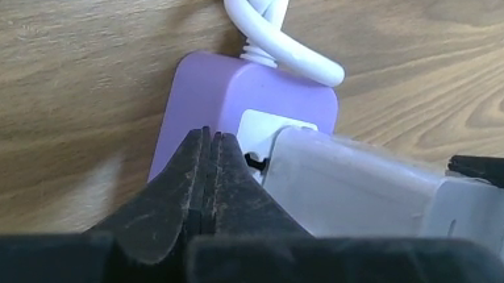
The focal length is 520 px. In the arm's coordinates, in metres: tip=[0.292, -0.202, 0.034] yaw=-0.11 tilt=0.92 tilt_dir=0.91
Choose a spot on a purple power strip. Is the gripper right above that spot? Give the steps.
Purple power strip: at (216, 87)
Spot straight below the gripper: (174, 126)
Offset right in the picture ≈ 0.004 m
Offset up in the picture ≈ 0.015 m
Picture right, in the arm's axes = (cos(yaw), sin(yaw)) = (cos(-0.11), sin(-0.11)) = (0.994, -0.110)
Picture up, in the arm's axes = (-sin(yaw), cos(yaw)) = (0.110, 0.994)
Move = offset right × picture right + offset up × picture up = 0.004 × (0.994, -0.110) + 0.015 × (0.110, 0.994) = (0.006, 0.014) m
Target = tip + move = (0.292, -0.202) + (0.006, 0.014) = (0.298, -0.188) m
Distance to move = √(0.006² + 0.014²) = 0.015 m
Lined up (within 0.02 m)? 0.015 < 0.02, so yes
